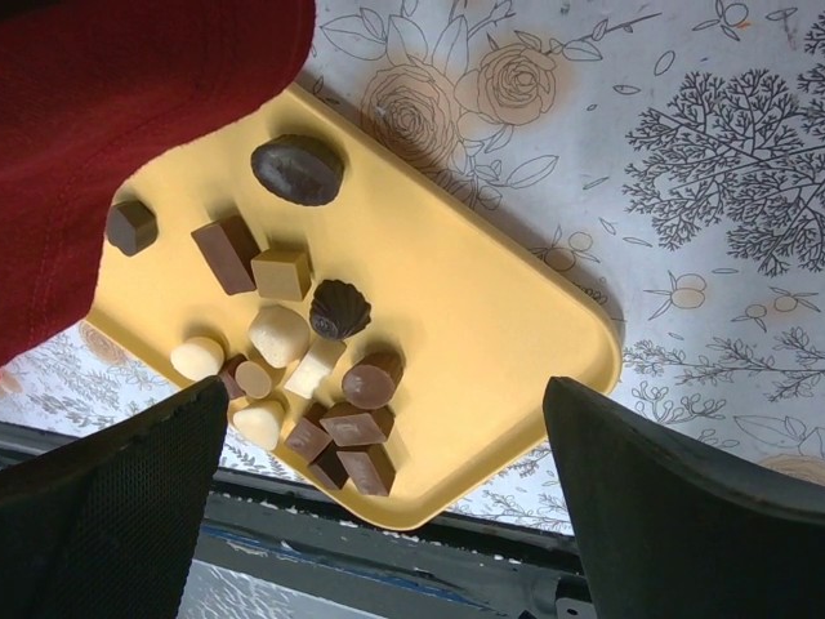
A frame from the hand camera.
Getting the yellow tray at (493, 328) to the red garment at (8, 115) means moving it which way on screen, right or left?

Left.

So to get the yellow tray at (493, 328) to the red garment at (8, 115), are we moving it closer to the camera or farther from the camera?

Closer.

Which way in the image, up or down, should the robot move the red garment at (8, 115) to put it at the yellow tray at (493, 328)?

Down.

